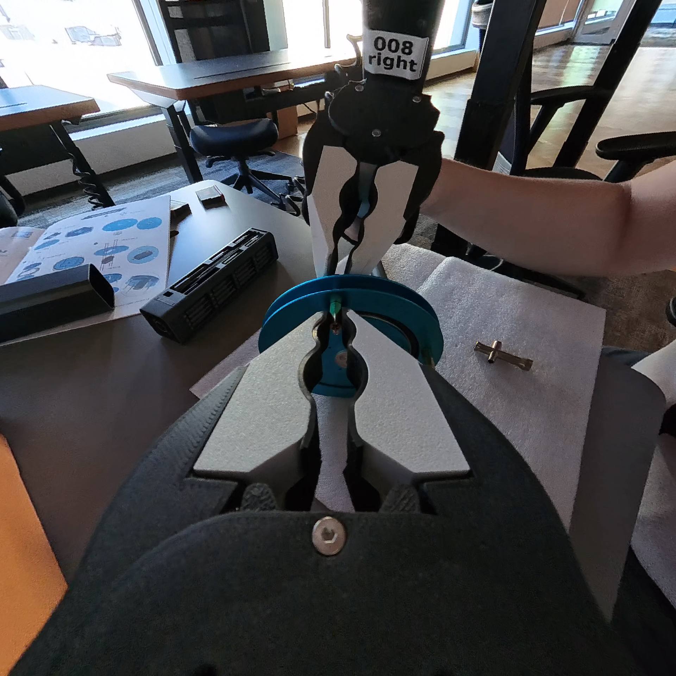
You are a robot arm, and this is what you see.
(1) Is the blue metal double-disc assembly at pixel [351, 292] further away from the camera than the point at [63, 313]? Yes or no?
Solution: no
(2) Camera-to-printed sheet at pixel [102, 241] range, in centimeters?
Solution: ~41.2 centimeters
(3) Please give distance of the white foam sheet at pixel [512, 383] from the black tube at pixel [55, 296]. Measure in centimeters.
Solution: ~44.5 centimeters
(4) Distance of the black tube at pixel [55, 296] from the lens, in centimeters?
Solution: ~29.0 centimeters
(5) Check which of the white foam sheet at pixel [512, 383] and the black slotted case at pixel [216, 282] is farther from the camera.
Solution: the black slotted case
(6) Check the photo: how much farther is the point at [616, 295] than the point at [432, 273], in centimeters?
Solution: ~97.5 centimeters
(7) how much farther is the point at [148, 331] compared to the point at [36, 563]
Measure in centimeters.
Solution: ~14.7 centimeters
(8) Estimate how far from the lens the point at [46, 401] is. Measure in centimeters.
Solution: ~25.3 centimeters
